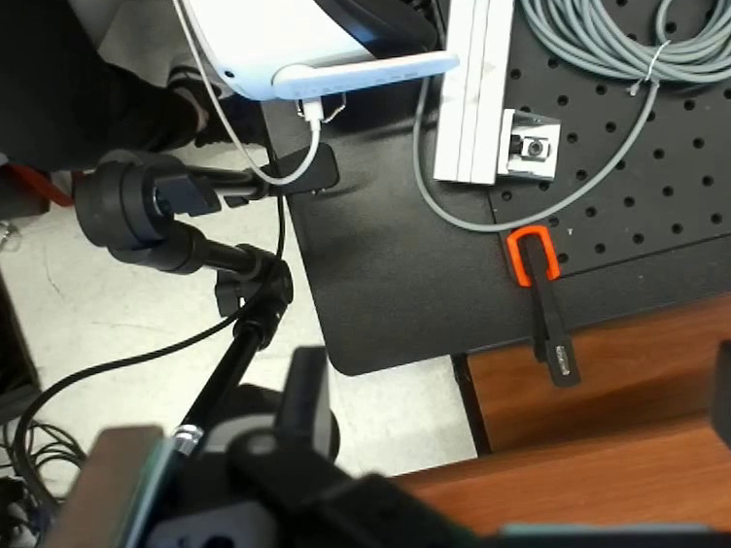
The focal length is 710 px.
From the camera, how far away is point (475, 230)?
1.652 ft

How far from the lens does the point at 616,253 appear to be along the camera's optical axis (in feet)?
1.59

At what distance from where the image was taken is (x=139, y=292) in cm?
141.2

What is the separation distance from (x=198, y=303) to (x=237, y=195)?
955 mm

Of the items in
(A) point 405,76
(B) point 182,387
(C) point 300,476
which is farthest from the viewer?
(B) point 182,387

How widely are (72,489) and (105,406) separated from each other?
1.45 metres

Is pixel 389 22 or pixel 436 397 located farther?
pixel 436 397

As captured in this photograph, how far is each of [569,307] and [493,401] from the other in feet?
2.15

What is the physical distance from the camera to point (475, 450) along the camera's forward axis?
132.8 centimetres

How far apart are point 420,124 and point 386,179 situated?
0.148 feet

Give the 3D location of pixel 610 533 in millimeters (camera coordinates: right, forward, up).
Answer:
(33, 93, -35)

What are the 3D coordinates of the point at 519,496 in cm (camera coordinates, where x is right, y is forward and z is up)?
(11.3, 51.4, -16.3)

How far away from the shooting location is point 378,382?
1350mm

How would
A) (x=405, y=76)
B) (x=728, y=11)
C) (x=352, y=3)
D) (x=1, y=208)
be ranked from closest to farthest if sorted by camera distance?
(x=352, y=3) → (x=405, y=76) → (x=728, y=11) → (x=1, y=208)

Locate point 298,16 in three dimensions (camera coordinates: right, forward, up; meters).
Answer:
(-0.033, 0.368, 0.131)

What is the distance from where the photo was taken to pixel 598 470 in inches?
19.80

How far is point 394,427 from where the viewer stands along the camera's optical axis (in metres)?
1.35

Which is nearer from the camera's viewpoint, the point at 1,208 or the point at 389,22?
the point at 389,22

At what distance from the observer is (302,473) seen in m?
0.10

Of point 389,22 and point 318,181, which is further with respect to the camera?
point 318,181

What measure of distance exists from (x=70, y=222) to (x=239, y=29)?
1.16m

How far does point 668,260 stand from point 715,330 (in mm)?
557

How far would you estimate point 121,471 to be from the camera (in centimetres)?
10.5
